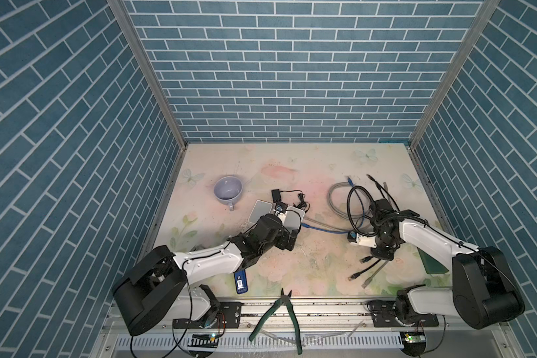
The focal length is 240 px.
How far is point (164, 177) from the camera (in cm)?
110.8
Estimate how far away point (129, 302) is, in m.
0.423
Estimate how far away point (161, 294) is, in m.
0.423
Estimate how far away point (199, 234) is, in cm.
92.8
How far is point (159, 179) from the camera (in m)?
1.057
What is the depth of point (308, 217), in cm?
96.9
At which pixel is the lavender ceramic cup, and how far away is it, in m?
(228, 190), 1.034 m
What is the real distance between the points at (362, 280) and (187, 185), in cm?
80.7
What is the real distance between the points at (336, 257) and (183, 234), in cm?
58.4
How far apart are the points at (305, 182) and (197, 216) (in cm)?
47.4
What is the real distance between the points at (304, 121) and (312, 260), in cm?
63.8
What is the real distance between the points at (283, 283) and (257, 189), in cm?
39.6
